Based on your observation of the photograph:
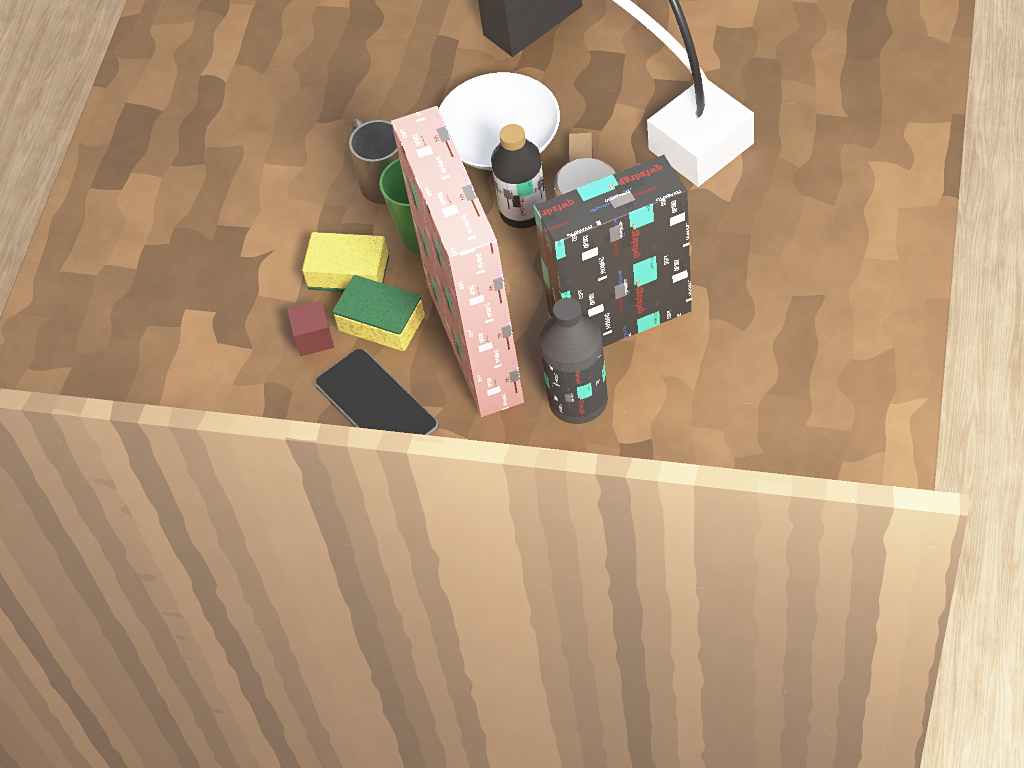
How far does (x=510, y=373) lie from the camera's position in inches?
87.58

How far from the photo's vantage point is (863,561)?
5.578 feet

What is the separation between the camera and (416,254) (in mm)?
2416

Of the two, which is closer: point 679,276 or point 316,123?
point 679,276

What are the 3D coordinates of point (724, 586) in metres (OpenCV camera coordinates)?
(0.192, 0.183, 1.786)

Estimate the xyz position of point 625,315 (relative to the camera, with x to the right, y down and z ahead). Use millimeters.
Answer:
(131, -79, 2280)

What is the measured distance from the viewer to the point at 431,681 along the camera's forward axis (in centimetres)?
208.6

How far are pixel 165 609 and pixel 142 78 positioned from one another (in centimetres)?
86.5

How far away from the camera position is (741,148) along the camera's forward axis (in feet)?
8.026

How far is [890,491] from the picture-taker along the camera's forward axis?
1.625 m

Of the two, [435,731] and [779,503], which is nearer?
[779,503]

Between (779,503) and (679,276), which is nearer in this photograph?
(779,503)

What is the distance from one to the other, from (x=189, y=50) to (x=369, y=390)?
629 mm

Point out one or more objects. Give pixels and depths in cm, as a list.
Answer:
- sponge [379, 312]: 232.2 cm
- box [619, 249]: 217.6 cm

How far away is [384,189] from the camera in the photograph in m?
2.353

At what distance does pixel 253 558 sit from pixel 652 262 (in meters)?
0.593

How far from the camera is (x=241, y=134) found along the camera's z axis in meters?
2.553

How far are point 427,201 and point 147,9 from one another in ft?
2.678
